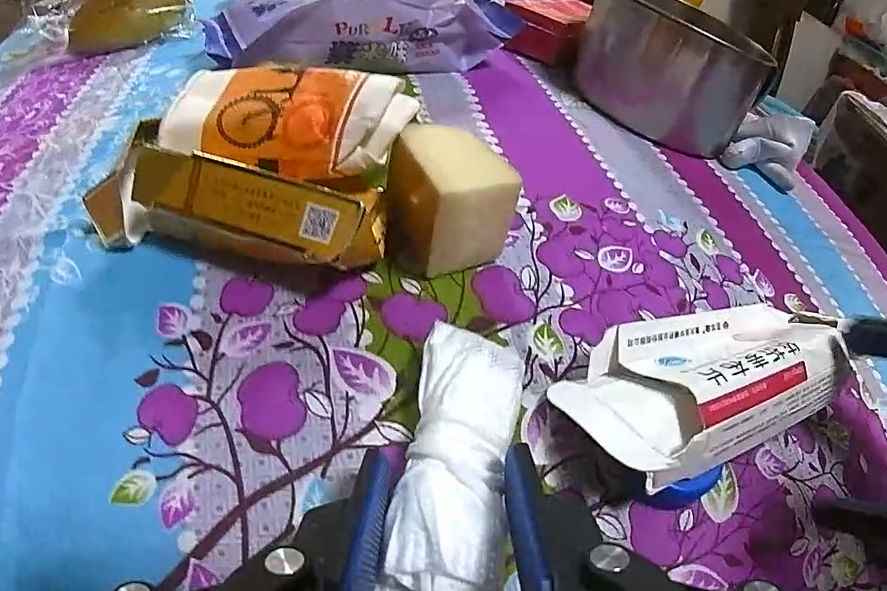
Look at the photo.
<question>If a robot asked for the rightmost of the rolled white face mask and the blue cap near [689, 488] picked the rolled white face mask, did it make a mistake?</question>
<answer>yes</answer>
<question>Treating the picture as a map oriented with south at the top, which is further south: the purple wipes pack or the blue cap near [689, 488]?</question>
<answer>the purple wipes pack</answer>
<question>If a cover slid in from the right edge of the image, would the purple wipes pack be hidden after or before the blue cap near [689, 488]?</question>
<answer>after</answer>
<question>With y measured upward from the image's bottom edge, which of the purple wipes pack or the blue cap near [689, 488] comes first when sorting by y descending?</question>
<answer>the purple wipes pack</answer>
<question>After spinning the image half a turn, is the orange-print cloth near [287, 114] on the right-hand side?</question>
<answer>yes</answer>
